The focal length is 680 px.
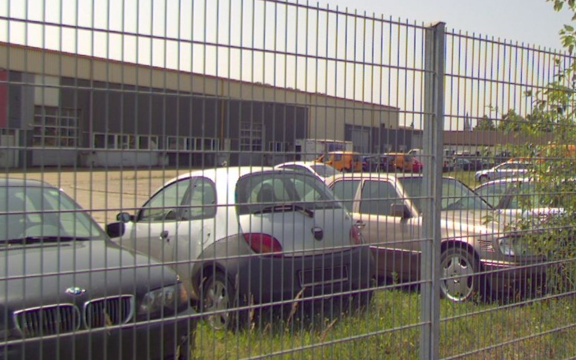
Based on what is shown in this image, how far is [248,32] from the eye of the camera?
2.71m

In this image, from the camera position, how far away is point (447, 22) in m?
3.26

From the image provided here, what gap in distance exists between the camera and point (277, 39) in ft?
9.34

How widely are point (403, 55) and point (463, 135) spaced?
54cm

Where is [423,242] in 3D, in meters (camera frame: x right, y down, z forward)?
(1.49, 0.66, 7.32)

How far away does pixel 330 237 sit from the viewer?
602cm

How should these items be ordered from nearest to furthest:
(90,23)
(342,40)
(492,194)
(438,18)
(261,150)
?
(90,23) → (261,150) → (342,40) → (438,18) → (492,194)

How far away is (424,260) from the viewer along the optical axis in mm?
7299

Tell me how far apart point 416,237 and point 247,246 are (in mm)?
2382

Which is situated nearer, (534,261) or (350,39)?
(350,39)

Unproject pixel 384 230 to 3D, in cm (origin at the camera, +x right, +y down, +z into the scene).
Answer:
(113, 56, 785)

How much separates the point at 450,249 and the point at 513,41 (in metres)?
3.84

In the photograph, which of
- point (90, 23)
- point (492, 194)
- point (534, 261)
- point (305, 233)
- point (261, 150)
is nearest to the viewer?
point (90, 23)

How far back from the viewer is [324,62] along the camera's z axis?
9.50 feet

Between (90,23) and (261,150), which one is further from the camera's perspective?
(261,150)

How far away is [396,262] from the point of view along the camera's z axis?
25.3 feet

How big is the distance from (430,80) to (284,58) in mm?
880

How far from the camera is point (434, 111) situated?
321 cm

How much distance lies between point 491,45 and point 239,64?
1522 mm

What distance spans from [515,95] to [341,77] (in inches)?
45.3

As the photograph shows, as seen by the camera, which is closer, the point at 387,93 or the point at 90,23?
the point at 90,23

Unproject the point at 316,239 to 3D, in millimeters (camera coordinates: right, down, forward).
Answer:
(259, 494, 5929)

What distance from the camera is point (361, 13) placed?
9.84 feet
